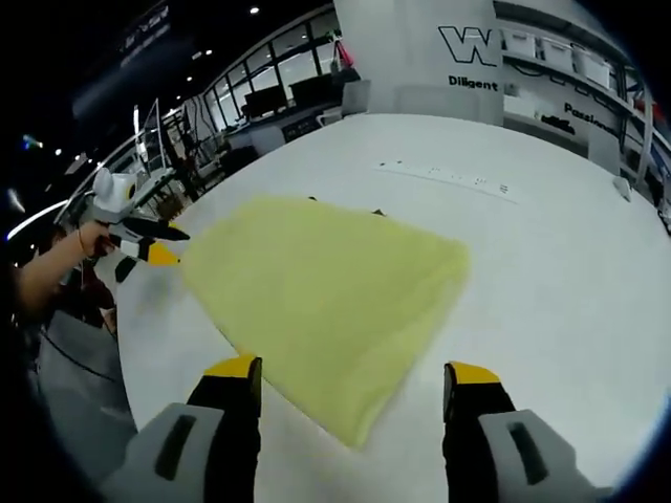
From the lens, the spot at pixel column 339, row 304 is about 191 mm away.
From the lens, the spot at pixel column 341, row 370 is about 152 mm away.
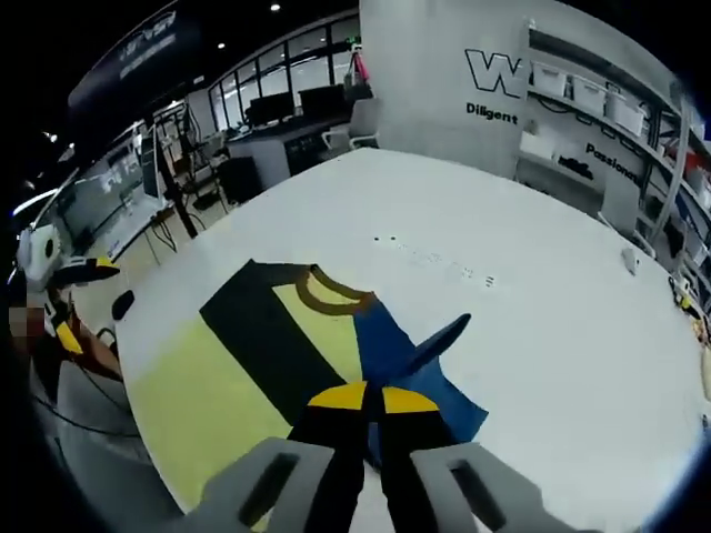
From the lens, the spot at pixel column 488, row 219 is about 502 mm away.
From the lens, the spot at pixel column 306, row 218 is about 535 mm away.
